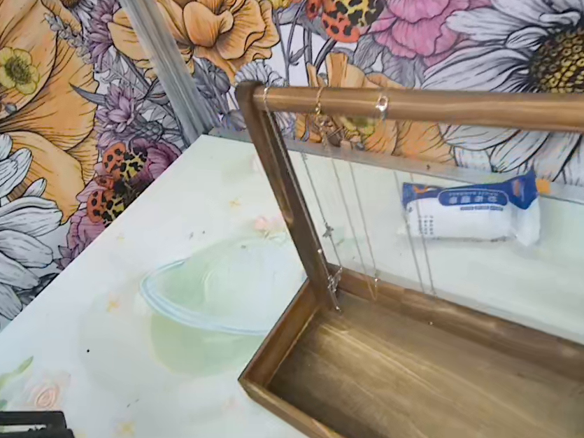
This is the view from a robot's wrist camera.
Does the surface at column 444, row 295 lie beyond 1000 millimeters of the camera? No
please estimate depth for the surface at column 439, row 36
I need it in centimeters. 52.2 centimeters
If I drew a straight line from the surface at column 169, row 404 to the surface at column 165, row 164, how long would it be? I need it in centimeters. 50.2 centimeters
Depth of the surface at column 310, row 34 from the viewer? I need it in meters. 0.625 meters
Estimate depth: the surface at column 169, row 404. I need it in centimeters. 48.7 centimeters
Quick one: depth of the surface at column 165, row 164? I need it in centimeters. 88.7 centimeters
